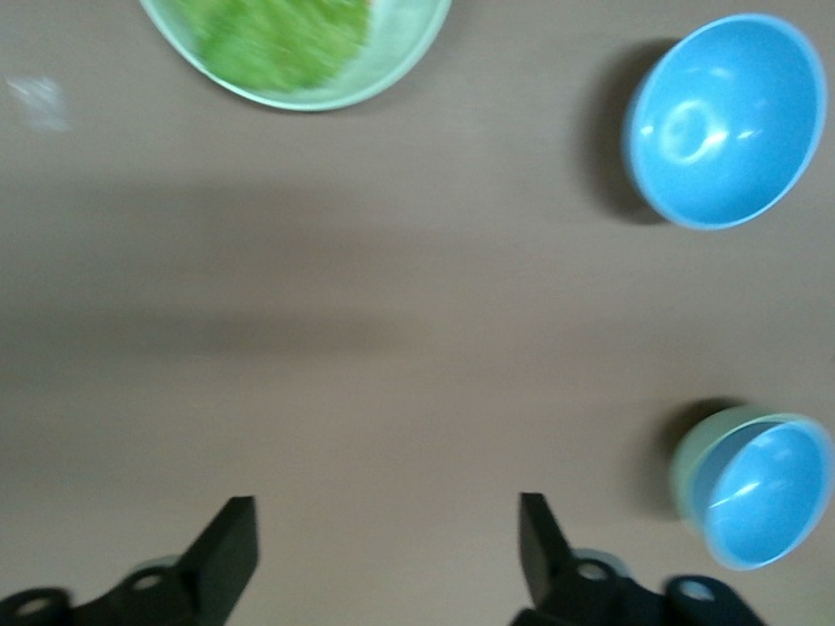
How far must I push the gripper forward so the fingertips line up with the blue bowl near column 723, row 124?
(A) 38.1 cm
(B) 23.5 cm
B
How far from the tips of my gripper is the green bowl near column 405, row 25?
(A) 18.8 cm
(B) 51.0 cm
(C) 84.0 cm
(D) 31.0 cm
D
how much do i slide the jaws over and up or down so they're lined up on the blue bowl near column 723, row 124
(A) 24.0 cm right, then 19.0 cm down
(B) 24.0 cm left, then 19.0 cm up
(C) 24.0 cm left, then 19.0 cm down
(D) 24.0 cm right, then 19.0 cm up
D
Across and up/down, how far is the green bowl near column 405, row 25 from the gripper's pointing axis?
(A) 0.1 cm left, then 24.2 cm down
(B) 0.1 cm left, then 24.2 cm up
B
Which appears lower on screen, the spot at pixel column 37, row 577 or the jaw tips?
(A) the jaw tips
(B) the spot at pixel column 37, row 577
B
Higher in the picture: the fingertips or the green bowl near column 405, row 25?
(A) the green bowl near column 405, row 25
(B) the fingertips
A
